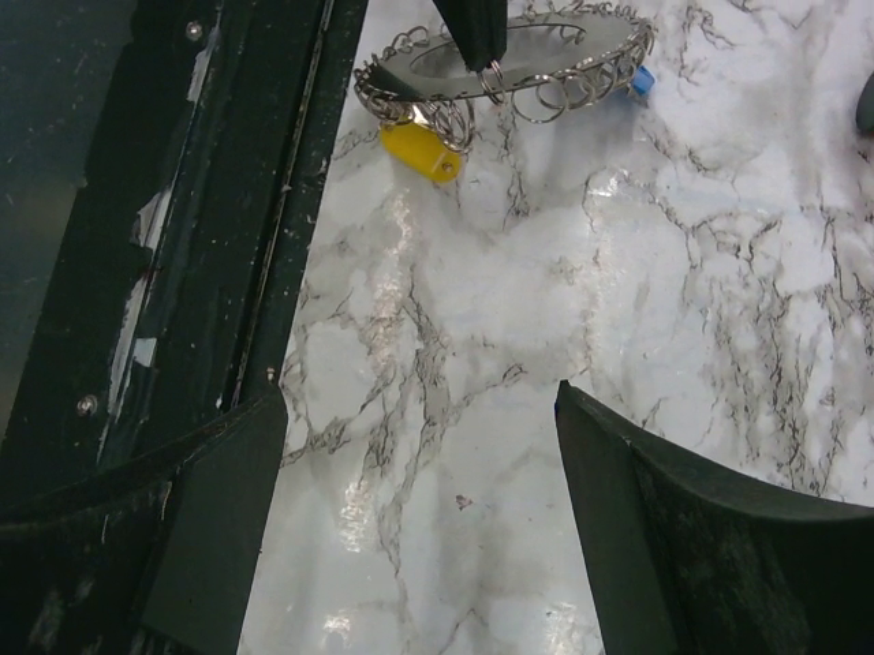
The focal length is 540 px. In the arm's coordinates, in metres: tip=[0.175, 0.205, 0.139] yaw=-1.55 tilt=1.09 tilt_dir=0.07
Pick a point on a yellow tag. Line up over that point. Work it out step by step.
Yellow tag: at (411, 142)
Where the gripper would land: (451, 422)
Error right in the picture: about -0.017 m
Error up in the picture: about 0.143 m
Picture right, in the arm's axes = (cos(yaw), sin(yaw)) = (cos(-1.55), sin(-1.55)) = (0.021, -1.000)
Picture up, in the arm's axes = (-sin(yaw), cos(yaw)) = (1.000, 0.021)
Move = error right * picture right + error up * picture up = -0.017 * (0.021, -1.000) + 0.143 * (1.000, 0.021) = (0.143, 0.020) m
Target = tip + move = (0.175, 0.205) + (0.143, 0.020) = (0.318, 0.225) m
Length of the move = sqrt(0.143^2 + 0.020^2) = 0.144 m
Already lined up (within 0.02 m)? 0.144 >= 0.02, so no
